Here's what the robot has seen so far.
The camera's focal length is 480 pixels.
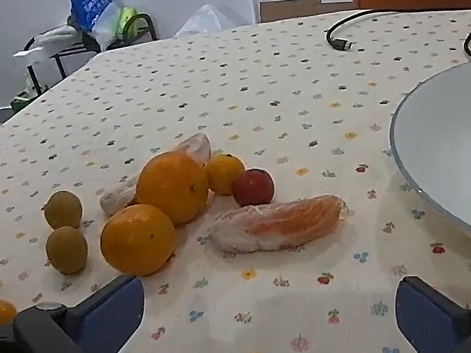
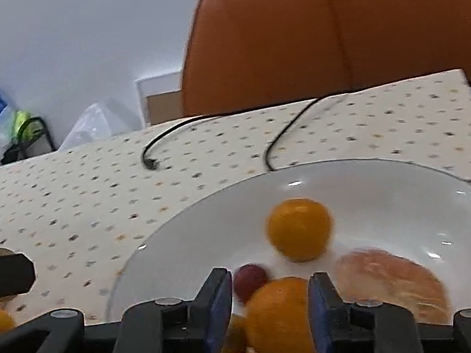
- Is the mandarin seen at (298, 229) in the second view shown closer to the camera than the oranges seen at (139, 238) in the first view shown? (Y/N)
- N.
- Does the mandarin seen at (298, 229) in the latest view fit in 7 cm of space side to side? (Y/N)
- Y.
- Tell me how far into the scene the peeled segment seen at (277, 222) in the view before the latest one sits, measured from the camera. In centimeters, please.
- Around 23.7 cm.
